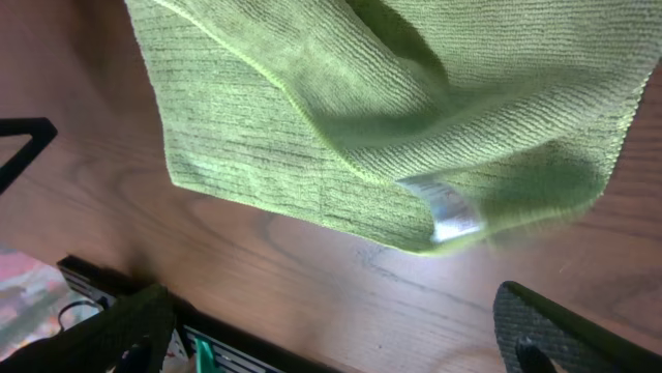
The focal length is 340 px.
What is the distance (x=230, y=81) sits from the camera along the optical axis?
230mm

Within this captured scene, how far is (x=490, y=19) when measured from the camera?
148 mm

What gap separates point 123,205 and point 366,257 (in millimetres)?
307

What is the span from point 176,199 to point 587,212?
32.6 centimetres

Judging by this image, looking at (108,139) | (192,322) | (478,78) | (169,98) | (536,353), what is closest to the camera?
(536,353)

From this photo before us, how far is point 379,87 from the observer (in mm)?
169

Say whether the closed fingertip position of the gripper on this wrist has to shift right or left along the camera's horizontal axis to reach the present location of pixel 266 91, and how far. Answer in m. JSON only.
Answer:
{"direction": "left", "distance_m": 0.040}

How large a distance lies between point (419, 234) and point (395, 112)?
0.281 ft

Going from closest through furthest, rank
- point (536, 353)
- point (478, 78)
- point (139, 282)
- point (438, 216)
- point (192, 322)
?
point (536, 353) → point (478, 78) → point (438, 216) → point (192, 322) → point (139, 282)

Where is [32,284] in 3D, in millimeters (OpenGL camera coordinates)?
(-879, -296, -990)

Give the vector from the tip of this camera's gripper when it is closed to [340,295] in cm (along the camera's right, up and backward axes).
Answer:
(1.1, -5.8, -18.7)

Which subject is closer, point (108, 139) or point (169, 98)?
point (169, 98)

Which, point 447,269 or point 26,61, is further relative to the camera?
point 26,61

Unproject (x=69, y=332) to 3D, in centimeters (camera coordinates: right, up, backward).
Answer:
(-5.2, -2.9, -6.7)

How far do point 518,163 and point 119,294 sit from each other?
0.515 metres

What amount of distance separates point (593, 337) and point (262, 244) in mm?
262

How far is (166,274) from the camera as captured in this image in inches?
16.54

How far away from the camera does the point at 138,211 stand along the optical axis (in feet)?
1.250

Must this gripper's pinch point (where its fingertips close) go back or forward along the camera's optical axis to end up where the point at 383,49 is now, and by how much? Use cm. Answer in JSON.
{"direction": "forward", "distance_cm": 6.9}

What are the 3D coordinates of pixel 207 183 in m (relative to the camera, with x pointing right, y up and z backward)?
(-0.106, 0.001, -0.294)

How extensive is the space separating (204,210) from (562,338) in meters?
0.301

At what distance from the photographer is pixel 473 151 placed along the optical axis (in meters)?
0.144

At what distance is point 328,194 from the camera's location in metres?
0.236

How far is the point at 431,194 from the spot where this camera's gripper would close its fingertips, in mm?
122

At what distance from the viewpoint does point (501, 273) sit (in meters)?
0.202

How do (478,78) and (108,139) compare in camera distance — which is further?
(108,139)

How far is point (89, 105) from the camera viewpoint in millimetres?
330
